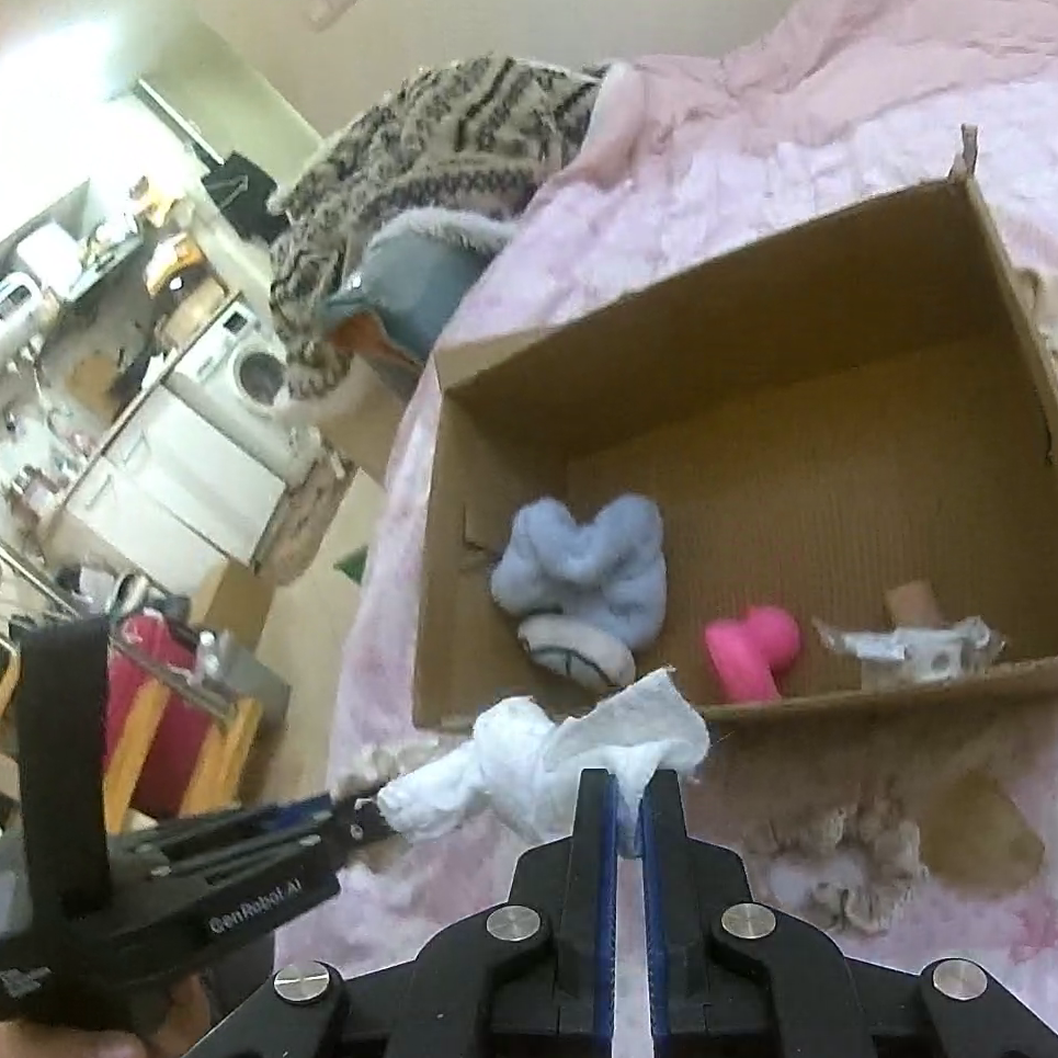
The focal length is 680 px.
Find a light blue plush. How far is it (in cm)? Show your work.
Pixel: (600, 570)
Opposite edges: (510, 536), (665, 581)
Size in the image = √((665 − 510)² + (581 − 536)²) = 161 px
Actual size ≈ 8.0 cm
Distance from the camera = focal length × actual size ÷ size in the image = 680 × 8.0 ÷ 161 = 33.8 cm
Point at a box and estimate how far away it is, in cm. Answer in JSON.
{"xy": [838, 407], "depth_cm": 31.9}
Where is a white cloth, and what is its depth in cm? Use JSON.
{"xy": [521, 763], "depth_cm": 13.4}
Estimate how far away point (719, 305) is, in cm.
27.8
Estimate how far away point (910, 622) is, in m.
0.265
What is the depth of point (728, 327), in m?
0.294
